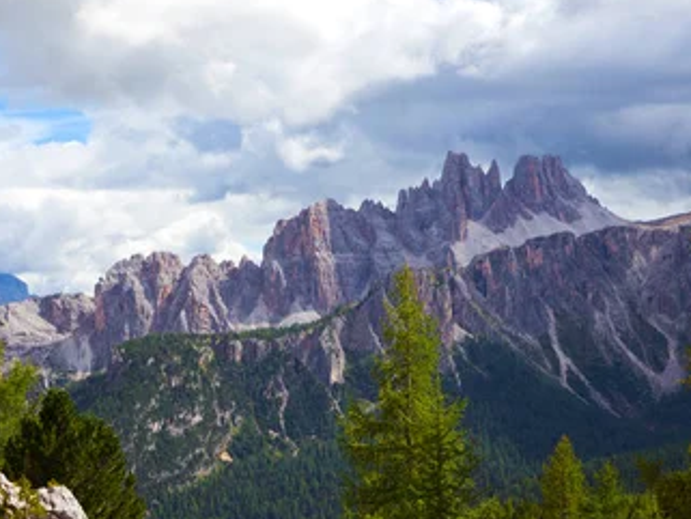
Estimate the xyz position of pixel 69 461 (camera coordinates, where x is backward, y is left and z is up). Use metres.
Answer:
(-44.61, 16.64, -12.29)

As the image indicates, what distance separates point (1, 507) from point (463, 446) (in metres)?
22.0

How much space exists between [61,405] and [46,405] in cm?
92

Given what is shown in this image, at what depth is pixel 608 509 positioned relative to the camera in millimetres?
51599

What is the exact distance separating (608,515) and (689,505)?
99.8 ft

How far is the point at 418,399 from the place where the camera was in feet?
98.6

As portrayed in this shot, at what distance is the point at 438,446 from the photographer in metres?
29.0

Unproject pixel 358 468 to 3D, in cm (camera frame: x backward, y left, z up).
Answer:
(-3141, -57, -900)

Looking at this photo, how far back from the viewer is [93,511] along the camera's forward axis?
148 feet

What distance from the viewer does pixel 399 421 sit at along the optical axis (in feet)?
99.7

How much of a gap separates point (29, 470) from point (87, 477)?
335cm

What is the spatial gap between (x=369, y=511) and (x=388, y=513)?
4.44 ft

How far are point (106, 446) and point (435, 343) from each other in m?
26.4

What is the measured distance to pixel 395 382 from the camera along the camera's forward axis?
31150mm

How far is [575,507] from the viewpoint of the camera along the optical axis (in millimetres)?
61556

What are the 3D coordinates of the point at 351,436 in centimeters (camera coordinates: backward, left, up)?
(-3109, -29, -753)

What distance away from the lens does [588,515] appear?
53.0 m

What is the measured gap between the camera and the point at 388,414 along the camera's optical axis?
30.7 metres
